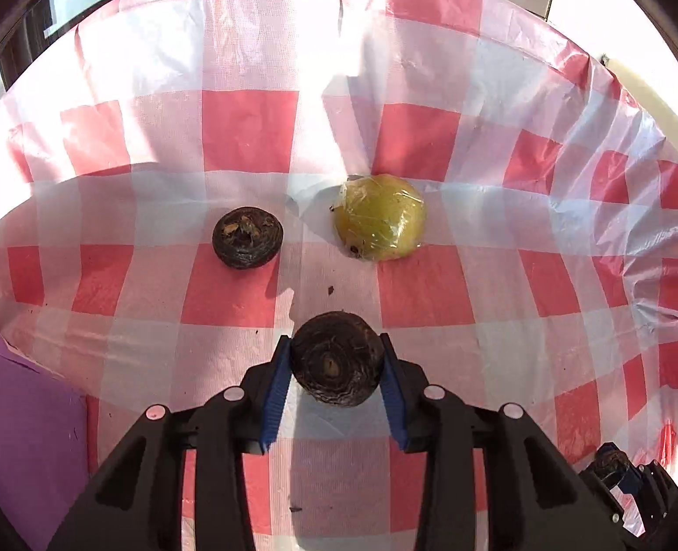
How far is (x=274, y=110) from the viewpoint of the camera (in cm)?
12.0

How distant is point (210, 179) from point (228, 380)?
0.117 metres

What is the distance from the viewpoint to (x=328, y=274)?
0.502 ft

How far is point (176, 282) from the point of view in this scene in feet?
0.478

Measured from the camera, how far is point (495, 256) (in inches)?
6.57

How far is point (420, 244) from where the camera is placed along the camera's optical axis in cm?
16.6

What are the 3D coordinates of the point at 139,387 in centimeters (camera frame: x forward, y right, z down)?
(11.2, -11.2, 6.3)

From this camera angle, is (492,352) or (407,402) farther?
(492,352)

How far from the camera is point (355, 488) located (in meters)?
0.098

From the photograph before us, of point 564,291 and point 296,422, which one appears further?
point 564,291

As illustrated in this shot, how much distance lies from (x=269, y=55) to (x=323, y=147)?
0.064m

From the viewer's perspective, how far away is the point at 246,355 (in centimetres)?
12.8

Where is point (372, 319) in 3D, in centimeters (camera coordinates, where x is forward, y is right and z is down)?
(14.1, 1.8, 2.3)

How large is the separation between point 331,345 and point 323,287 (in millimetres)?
51

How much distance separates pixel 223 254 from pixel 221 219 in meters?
0.023

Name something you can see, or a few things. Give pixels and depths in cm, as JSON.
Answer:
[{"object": "red-and-white checked tablecloth", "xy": [424, 291], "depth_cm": 15.1}, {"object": "dark brown round fruit", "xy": [337, 359], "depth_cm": 10.1}]

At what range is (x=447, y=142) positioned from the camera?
0.486 ft

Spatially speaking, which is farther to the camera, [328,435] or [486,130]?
[486,130]
